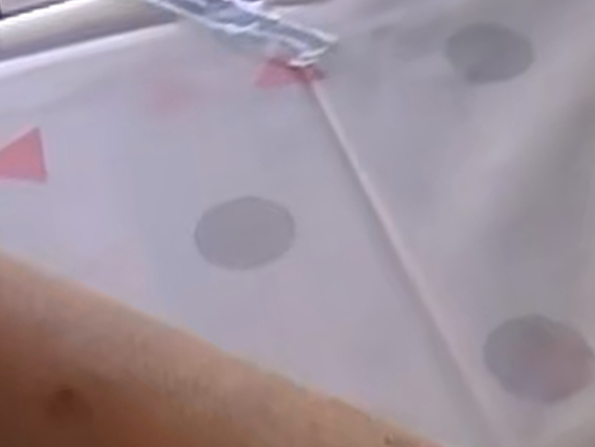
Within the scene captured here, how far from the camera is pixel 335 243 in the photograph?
1.388 ft

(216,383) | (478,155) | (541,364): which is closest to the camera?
(216,383)

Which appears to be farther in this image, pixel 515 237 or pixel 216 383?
pixel 515 237

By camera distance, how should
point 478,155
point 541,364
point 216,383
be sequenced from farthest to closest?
point 478,155, point 541,364, point 216,383

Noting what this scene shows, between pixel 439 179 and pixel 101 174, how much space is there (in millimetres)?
114

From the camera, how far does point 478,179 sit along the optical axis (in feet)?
1.43

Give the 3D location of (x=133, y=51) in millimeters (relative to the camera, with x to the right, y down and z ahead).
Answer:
(-60, -63, 487)

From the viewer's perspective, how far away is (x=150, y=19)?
499 mm

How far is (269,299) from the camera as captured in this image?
1.346 ft

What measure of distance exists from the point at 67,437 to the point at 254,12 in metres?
0.27

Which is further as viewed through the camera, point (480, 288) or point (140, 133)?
point (140, 133)

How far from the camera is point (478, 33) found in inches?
19.12

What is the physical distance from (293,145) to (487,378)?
0.11 metres

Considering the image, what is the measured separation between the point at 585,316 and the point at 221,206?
124mm

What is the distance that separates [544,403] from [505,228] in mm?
65

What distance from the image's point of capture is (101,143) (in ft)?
1.50

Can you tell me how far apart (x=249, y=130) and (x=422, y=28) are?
0.08m

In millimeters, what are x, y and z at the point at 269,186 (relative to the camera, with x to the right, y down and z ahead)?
(-9, -13, 440)

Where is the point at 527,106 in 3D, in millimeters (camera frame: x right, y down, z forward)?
(81, -41, 458)

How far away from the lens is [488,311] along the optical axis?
1.309 feet

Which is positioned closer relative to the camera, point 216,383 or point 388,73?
point 216,383

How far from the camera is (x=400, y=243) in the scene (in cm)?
42.3

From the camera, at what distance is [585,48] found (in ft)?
1.57
